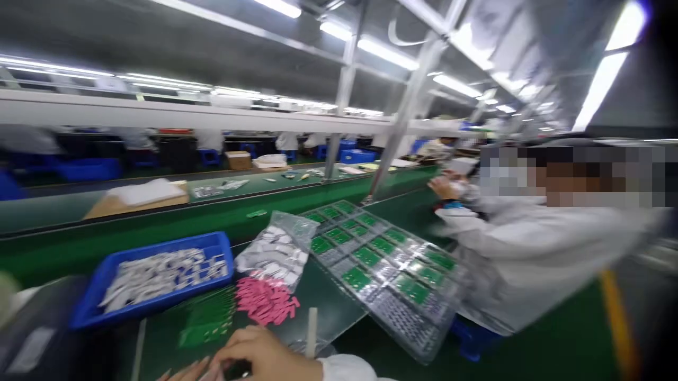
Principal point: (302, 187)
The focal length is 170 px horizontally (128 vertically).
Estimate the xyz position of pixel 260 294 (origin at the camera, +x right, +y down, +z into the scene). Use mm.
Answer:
(-97, 328, 382)

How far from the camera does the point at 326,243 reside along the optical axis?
55.2cm

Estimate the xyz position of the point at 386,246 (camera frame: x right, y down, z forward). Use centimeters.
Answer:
(28.9, 26.9, 56.7)

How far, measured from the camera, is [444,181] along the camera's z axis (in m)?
0.72

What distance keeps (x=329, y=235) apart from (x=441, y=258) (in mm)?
360

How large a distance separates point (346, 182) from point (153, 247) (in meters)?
1.10

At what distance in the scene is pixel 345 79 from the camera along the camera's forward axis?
30.08 inches

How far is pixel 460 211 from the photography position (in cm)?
64.3

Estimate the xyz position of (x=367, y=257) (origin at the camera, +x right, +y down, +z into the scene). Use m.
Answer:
(0.198, 0.286, 0.507)

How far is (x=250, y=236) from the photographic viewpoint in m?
0.62

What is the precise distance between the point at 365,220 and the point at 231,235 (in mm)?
531

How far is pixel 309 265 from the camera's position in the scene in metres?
0.49

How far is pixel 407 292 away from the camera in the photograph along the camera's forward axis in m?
0.42

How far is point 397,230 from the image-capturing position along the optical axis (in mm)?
638

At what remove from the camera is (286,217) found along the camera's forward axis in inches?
24.19

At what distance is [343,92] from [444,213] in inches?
33.50
